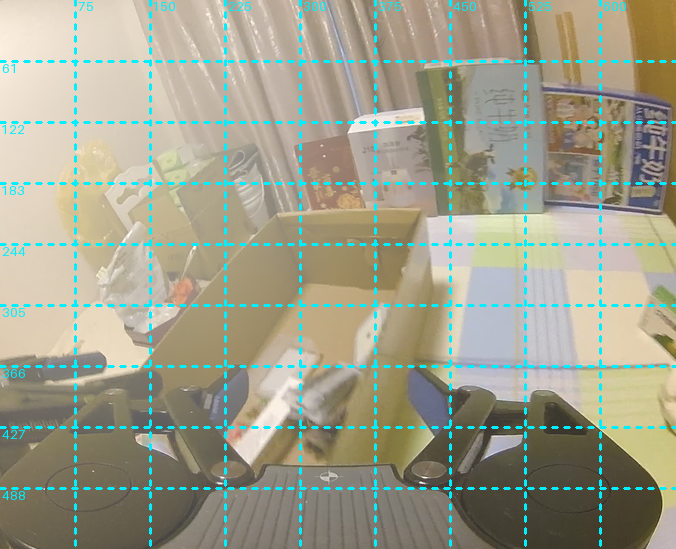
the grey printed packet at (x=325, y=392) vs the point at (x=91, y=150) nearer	grey printed packet at (x=325, y=392)
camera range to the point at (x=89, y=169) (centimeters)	113.5
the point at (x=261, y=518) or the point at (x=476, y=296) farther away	point at (x=476, y=296)
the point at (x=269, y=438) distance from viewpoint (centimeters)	29.6
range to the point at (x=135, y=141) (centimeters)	153.6
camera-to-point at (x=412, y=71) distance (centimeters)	123.6
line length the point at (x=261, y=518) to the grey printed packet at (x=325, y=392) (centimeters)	28.2
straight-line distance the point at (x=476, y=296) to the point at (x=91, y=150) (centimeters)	161.2
